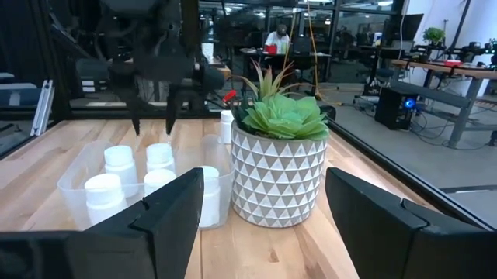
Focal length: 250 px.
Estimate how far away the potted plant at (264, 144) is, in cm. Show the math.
Actual span ≈ 11.9 cm
Edge pixels: (231, 143), (326, 146)
Span in pixels = sqrt((326 - 231)^2 + (146 - 143)^2) = 95 px
Distance = focal length * actual span / span in pixels = 250 * 11.9 / 95 = 31.3 cm
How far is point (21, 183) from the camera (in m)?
0.41
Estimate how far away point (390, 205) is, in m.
0.07
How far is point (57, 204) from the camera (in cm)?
36.1
